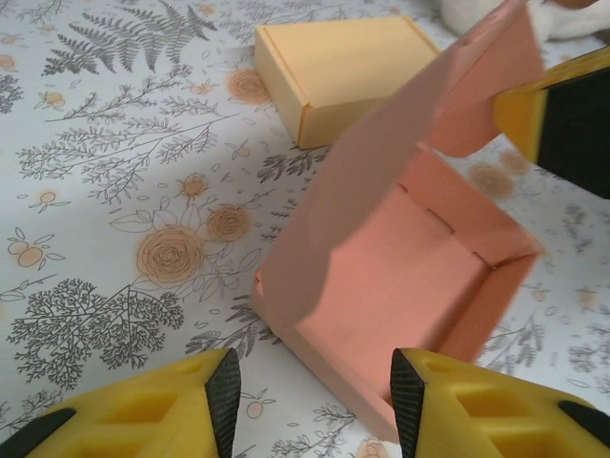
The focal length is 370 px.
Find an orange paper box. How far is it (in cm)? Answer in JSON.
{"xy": [400, 277], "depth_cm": 24.1}
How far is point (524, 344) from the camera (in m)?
0.239
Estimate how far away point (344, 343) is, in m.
0.214
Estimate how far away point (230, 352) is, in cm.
8.8
